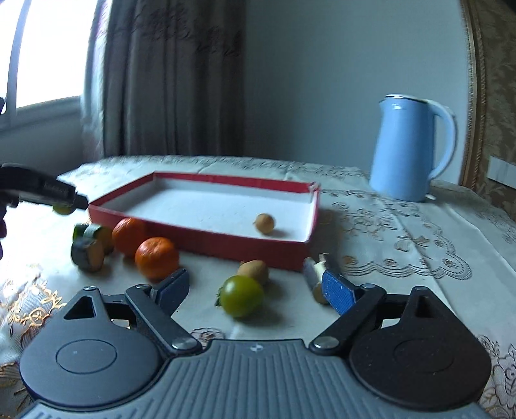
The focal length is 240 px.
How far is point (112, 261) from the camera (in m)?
0.236
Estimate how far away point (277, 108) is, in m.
1.243
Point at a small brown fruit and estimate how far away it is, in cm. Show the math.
Pixel: (255, 271)
Opposite edges: (241, 264), (268, 276)
Size in pixels = √((268 - 241)² + (276 - 264)²) = 30 px
Actual size ≈ 2.7 cm
Distance = focal length × actual size / size in pixels = 240 × 2.7 / 30 = 21.6 cm
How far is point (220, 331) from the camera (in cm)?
16.6
